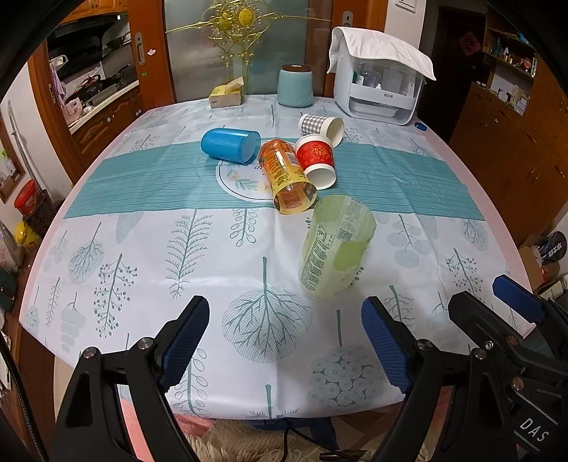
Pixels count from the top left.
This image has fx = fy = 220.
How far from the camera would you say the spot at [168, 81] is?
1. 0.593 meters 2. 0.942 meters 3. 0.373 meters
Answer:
1. 0.593 meters
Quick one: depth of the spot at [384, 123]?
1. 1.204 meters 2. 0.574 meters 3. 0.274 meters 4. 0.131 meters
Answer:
2. 0.574 meters
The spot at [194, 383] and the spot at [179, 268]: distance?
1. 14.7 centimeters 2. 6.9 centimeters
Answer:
1. 14.7 centimeters
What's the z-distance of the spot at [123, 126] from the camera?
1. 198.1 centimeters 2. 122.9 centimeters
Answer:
2. 122.9 centimeters
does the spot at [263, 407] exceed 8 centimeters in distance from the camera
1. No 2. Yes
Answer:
2. Yes
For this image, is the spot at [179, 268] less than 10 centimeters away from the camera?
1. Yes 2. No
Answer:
2. No
